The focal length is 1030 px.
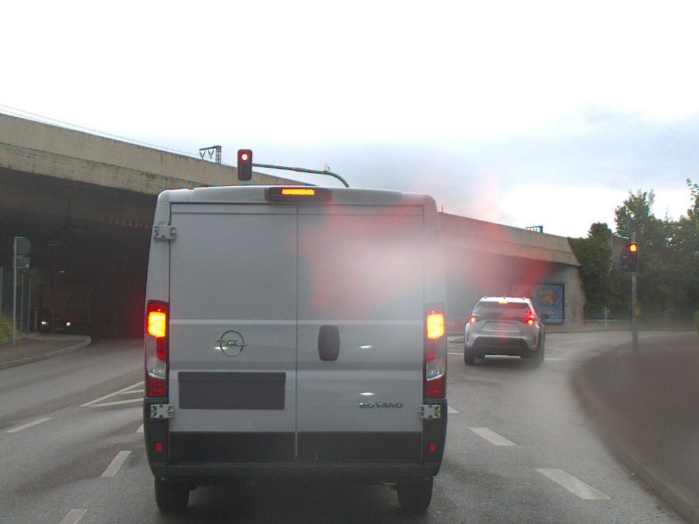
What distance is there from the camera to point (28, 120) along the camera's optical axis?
3583 cm

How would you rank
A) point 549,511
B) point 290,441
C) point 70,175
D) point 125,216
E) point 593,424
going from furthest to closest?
point 125,216, point 70,175, point 593,424, point 549,511, point 290,441

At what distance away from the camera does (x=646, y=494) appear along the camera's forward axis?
8.40m

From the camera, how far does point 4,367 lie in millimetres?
22939

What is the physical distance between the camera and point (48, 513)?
23.9 feet

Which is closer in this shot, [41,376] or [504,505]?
[504,505]

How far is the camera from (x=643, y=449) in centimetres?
1016

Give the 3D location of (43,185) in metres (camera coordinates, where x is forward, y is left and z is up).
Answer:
(38.39, 11.51, 2.75)

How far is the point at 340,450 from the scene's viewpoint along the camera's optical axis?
261 inches

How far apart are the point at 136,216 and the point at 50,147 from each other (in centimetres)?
709

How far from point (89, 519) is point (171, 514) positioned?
537 millimetres

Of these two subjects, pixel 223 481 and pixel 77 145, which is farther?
pixel 77 145

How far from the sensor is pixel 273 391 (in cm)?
668

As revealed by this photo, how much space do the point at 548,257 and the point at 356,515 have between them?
210 ft

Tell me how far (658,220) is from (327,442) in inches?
3060

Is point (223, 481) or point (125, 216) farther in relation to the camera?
point (125, 216)

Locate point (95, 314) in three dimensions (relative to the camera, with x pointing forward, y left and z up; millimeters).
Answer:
(72691, 18157, -3534)

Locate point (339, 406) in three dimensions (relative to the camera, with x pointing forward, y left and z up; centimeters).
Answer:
(673, 7, -91)

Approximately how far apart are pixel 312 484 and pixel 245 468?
0.47 m

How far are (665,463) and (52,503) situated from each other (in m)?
5.31

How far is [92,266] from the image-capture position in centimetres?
6693

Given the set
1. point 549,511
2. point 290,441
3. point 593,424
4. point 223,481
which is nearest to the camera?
point 290,441

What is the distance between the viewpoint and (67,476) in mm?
8821
